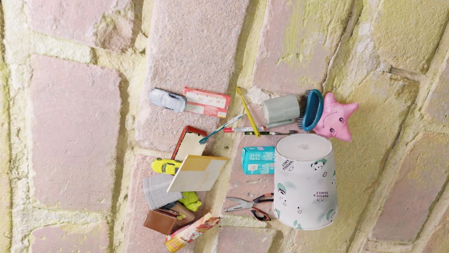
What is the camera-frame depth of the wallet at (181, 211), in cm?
115.7
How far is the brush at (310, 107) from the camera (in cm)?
106.7
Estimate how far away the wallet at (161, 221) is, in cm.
114.2
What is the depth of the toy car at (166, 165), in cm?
102.5
